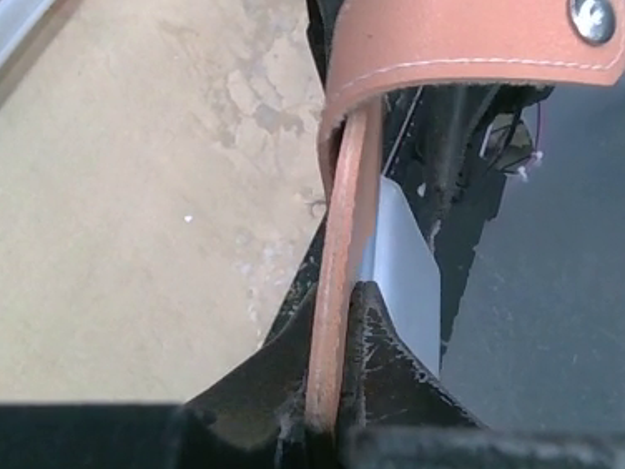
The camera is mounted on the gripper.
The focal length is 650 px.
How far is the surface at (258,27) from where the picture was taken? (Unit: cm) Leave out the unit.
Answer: 60.4
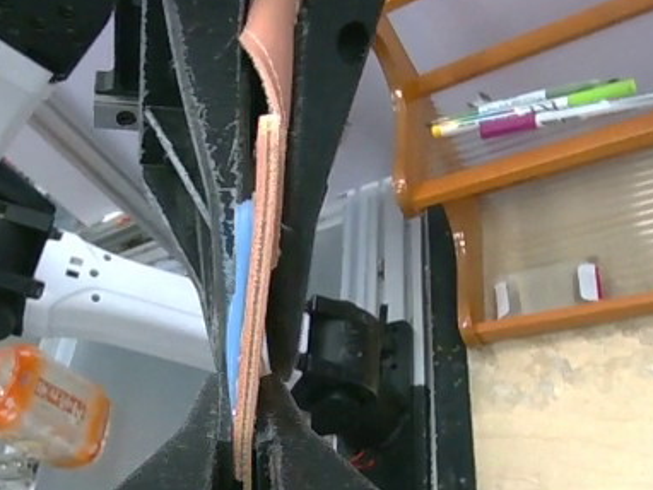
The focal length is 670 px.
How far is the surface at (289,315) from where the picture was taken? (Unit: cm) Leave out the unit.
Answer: 16.6
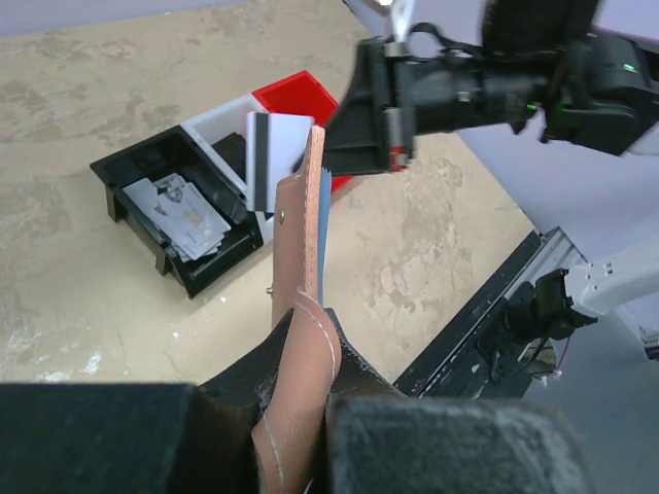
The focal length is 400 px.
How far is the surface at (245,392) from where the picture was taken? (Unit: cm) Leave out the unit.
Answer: 7.3
